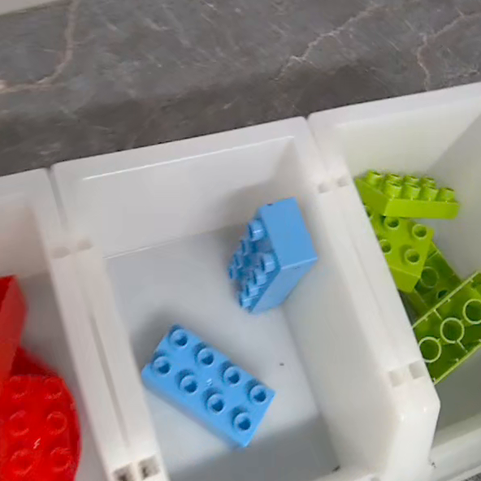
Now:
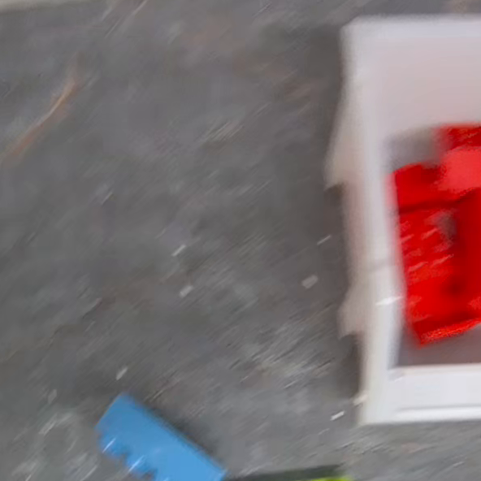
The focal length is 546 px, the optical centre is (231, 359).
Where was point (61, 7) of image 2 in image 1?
out of view
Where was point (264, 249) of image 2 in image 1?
out of view
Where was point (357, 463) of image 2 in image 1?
out of view
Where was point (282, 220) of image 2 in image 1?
out of view
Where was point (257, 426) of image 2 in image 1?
out of view
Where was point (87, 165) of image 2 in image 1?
out of view
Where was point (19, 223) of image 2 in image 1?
out of view
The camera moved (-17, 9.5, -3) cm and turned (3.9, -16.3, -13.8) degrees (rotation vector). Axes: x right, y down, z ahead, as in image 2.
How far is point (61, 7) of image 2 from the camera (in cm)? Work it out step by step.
In image 1: out of view, so can't triangulate
Depth by eye ~ 37.8 cm
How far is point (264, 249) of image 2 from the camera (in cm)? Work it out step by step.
In image 1: out of view, so can't triangulate
Depth by eye ~ 32.5 cm
